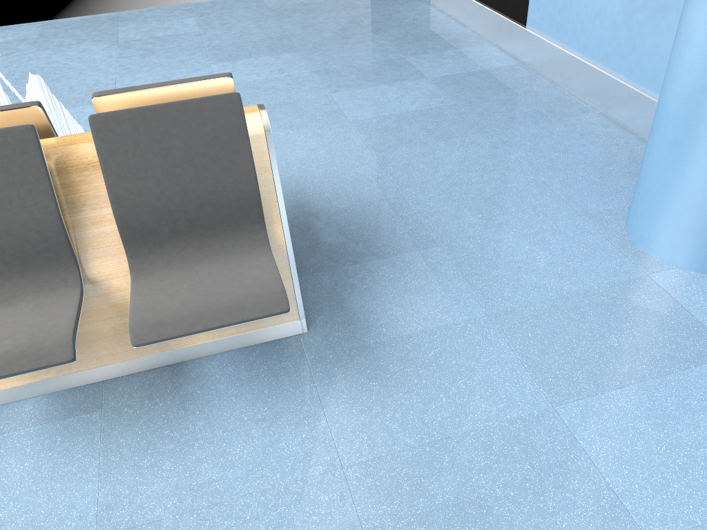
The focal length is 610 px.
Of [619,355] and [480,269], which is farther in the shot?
[480,269]

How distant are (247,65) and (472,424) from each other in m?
3.76

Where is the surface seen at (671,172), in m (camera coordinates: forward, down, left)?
(2.45, -0.37, -1.27)

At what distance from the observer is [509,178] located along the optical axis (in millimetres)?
3269

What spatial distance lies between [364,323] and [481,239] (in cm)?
77

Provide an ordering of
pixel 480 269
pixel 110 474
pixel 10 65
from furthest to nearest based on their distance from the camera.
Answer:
1. pixel 10 65
2. pixel 480 269
3. pixel 110 474

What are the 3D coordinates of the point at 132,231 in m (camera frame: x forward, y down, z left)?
(2.08, -0.11, 0.75)

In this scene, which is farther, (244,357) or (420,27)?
(420,27)

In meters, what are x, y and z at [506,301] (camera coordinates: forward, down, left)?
(2.49, 0.15, -0.62)

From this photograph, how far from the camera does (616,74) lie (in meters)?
3.69

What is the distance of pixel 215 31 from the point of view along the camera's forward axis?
5.66 meters

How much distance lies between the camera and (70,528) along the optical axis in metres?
1.79

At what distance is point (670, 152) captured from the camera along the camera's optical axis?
2.42m

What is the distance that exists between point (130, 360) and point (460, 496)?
1.26 meters

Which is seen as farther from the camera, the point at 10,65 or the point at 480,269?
the point at 10,65

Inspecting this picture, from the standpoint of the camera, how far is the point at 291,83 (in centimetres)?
451

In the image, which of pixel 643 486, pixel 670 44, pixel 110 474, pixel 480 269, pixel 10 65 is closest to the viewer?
pixel 643 486

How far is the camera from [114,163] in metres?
2.00

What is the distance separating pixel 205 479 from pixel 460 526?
30.9 inches

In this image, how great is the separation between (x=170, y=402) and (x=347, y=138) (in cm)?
212

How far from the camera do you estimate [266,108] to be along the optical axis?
418cm

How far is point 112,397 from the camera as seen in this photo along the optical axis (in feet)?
7.17

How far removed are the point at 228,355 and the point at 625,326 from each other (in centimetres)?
152
